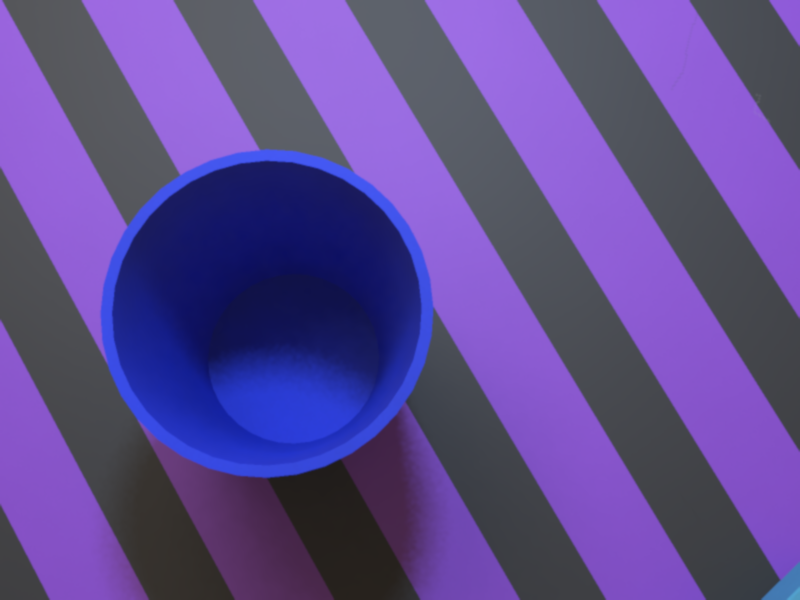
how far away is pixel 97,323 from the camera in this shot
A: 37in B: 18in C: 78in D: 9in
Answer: B: 18in
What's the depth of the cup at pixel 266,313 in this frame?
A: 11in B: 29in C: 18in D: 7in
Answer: C: 18in
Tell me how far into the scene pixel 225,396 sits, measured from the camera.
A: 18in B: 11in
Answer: A: 18in
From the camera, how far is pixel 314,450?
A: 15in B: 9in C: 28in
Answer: A: 15in
